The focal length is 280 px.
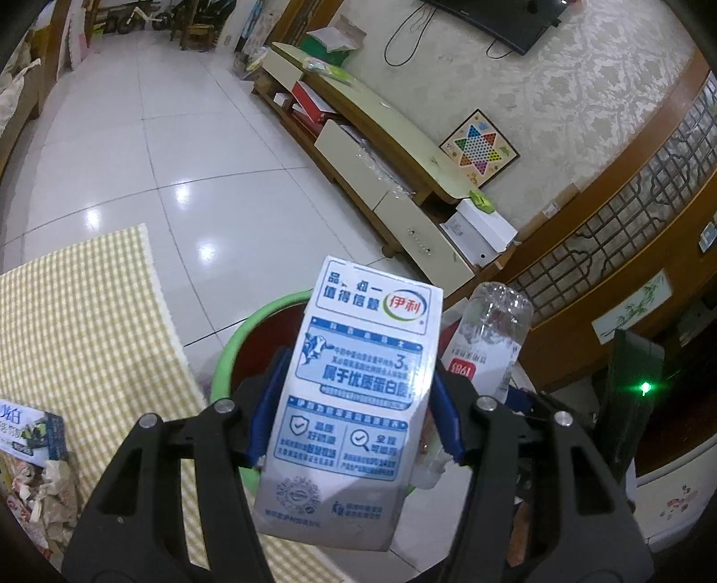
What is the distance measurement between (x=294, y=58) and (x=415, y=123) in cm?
79.2

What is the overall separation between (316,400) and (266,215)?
984 mm

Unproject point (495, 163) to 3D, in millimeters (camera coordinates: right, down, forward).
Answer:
(653, -553, 1088)

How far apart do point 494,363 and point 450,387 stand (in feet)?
0.378

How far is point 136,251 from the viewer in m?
0.227

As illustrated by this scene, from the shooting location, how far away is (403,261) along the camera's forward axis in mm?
1236

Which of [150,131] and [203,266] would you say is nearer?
[203,266]

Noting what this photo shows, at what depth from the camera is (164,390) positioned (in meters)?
0.183

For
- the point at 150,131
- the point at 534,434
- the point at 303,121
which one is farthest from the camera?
the point at 303,121

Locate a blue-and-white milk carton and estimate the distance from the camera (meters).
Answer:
(354, 385), 0.087 meters

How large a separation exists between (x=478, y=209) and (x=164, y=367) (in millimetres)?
1107

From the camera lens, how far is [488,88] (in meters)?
0.966

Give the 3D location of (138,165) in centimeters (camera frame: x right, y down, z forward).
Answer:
(-85.8, -46.2, 76.3)

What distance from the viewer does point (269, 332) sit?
27.3 cm

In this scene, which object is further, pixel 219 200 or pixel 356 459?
pixel 219 200

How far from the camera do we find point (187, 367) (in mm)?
205

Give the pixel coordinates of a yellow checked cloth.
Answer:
(81, 313)

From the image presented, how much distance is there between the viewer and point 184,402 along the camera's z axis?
0.614 ft

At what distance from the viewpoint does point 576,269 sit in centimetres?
94.4
